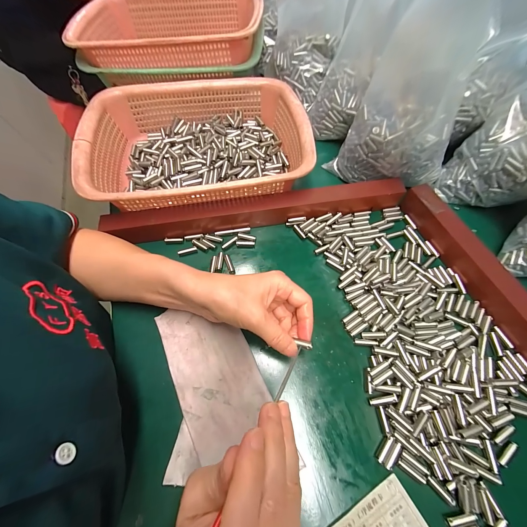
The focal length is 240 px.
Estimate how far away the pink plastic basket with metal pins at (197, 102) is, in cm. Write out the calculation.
Opposite edges: (71, 153), (314, 134)
Physical size ~ 34.8 cm
Size in the image = sqrt((314 - 71)**2 + (153 - 134)**2) = 244 px
Distance from the camera = focal length * physical size / size in the image = 240 * 34.8 / 244 = 34.2 cm
